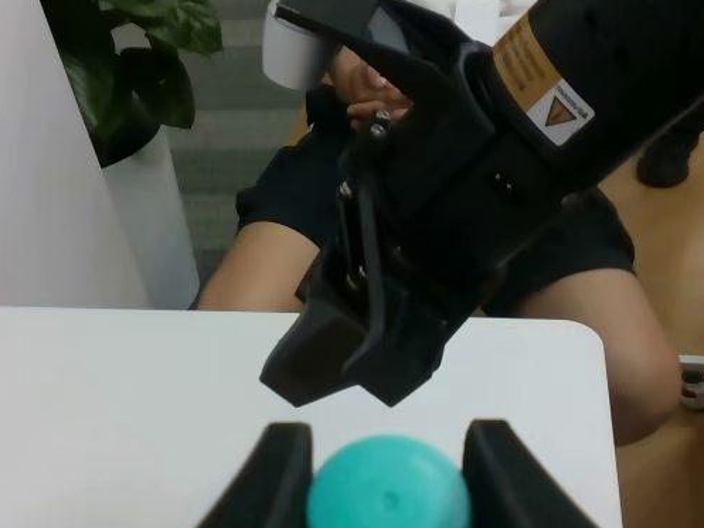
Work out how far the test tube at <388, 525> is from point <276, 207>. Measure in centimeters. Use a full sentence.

The direct distance between the test tube at <388, 525> and point <276, 207> works out to 97.9 cm.

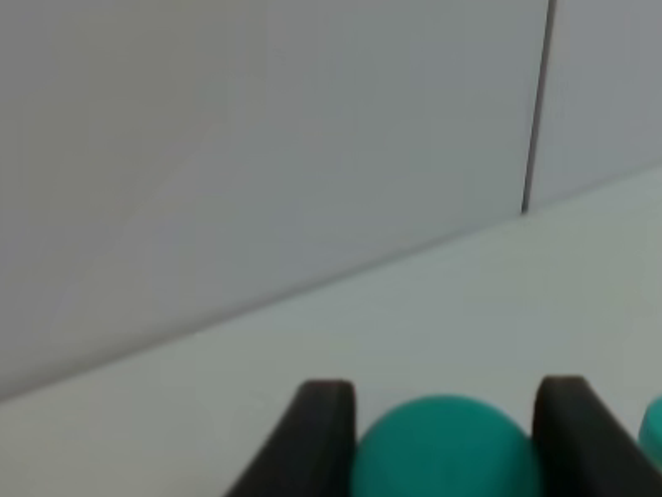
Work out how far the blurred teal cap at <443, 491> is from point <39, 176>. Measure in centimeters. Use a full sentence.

The direct distance between the blurred teal cap at <443, 491> and point <39, 176> works out to 32.0 cm.

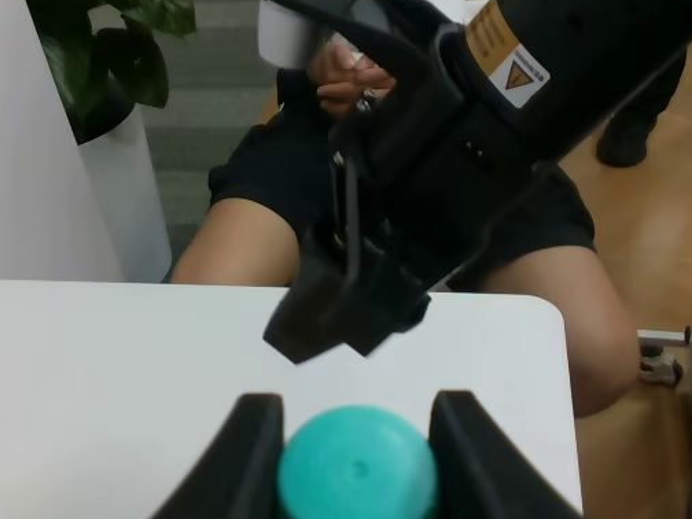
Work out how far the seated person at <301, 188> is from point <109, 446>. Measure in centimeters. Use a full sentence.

The direct distance between the seated person at <301, 188> and point <109, 446> works out to 56.7 cm.

